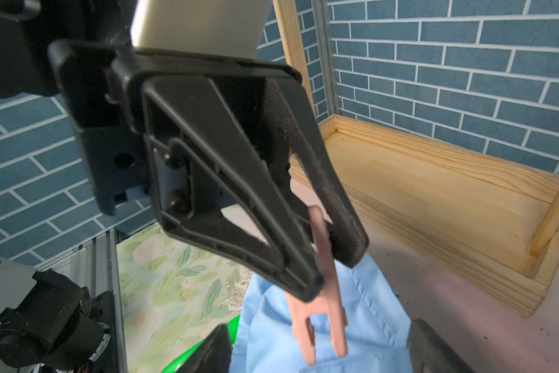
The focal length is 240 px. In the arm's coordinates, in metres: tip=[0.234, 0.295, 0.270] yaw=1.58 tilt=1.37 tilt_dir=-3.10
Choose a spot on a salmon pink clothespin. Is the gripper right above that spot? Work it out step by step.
Salmon pink clothespin: pixel (325, 306)
Going straight down, the gripper lands at: (315, 331)
Error right in the picture ≈ 0.005 m
Error up in the picture ≈ 0.005 m
Picture right, in the arm's axes = (cos(yaw), sin(yaw)) = (cos(1.58), sin(1.58)) = (-0.009, 1.000)
Picture up, in the arm's axes = (-sin(yaw), cos(yaw)) = (-1.000, -0.009)
Move = error right × picture right + error up × picture up = 0.005 × (-0.009, 1.000) + 0.005 × (-1.000, -0.009) = (-0.005, 0.005) m
Target = tip + move = (0.234, 0.295) + (-0.005, 0.005) = (0.229, 0.300) m
Length of the move = √((-0.005)² + 0.005²) = 0.007 m
Lined up (within 0.02 m)? 0.007 < 0.02, so yes
